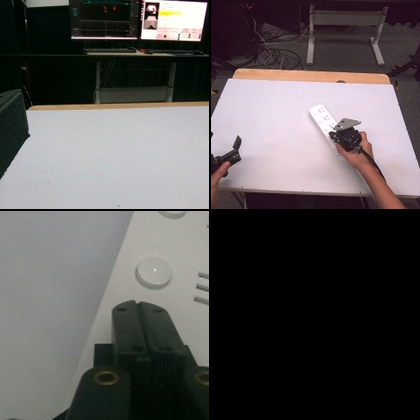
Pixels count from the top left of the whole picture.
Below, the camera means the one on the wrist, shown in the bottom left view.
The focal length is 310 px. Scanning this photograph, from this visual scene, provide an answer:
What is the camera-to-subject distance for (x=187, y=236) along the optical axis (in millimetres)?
143

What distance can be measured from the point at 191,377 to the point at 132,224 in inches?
3.70

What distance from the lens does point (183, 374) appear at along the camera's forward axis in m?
0.074

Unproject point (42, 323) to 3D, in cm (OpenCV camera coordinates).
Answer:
(-3.0, 0.4, 14.8)

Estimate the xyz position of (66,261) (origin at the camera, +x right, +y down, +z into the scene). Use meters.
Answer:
(-0.021, -0.030, 0.168)

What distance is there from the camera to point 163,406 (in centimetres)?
7.7

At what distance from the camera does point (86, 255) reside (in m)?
0.171

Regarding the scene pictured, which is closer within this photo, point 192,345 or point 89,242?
point 192,345

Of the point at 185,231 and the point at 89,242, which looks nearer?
the point at 185,231

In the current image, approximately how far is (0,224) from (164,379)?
14.2 centimetres

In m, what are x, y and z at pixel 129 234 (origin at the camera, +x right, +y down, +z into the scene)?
(0.011, -0.038, 0.143)

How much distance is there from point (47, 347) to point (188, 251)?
0.257 feet

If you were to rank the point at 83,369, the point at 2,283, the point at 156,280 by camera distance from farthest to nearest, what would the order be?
the point at 2,283, the point at 156,280, the point at 83,369

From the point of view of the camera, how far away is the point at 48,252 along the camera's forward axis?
169 millimetres

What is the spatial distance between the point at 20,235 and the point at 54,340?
2.67 inches

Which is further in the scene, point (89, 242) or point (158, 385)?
point (89, 242)

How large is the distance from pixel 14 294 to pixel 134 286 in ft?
0.230

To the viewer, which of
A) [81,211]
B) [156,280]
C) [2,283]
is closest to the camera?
[156,280]

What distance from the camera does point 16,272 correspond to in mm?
161

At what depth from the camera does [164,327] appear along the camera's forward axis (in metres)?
0.087

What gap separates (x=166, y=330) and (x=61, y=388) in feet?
0.219

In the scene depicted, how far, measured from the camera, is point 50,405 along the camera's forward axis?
13.0 cm

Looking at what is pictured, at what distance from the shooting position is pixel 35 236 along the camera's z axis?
17.4 centimetres
